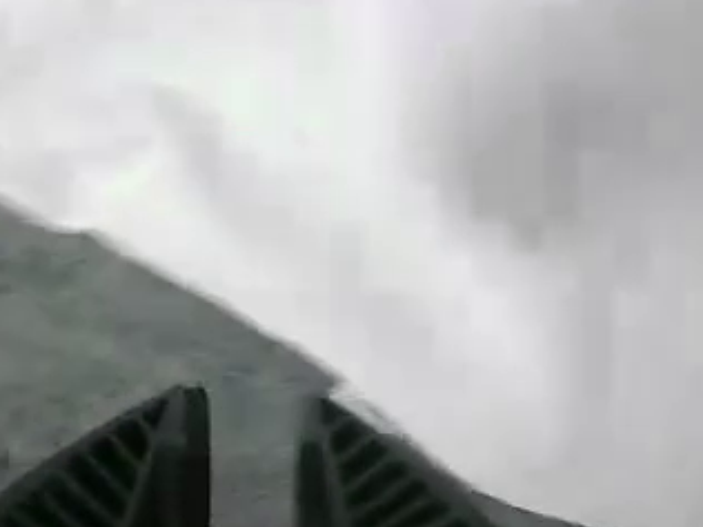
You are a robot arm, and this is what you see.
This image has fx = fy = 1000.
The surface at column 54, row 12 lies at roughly 6.5 inches from the camera.
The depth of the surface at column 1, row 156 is 7.1 inches.
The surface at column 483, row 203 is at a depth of 7.2 inches.
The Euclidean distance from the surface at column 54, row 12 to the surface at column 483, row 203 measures 3.2 inches.
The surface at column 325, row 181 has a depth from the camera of 7.2 inches.
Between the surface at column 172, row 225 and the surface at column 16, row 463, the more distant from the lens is the surface at column 16, row 463.
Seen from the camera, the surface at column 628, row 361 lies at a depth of 7.9 inches.
